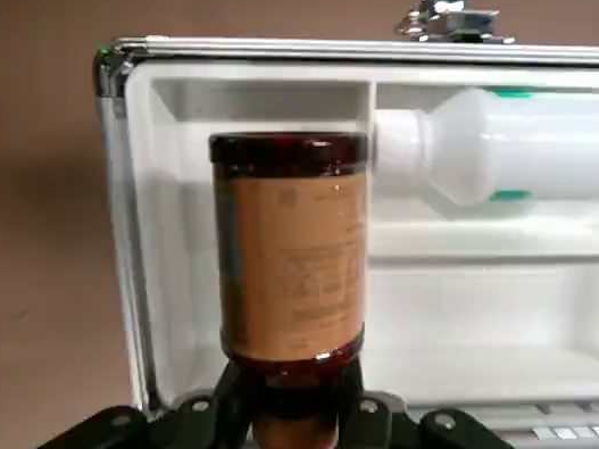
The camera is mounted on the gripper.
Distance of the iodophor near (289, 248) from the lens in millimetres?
108
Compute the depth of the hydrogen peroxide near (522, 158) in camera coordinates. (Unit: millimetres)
155
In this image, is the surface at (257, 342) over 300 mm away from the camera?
No.
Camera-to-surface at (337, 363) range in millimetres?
119
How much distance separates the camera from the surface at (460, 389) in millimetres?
197
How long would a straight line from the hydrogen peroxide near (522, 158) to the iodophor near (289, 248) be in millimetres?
99
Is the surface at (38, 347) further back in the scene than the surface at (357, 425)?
Yes.
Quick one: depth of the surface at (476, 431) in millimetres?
96
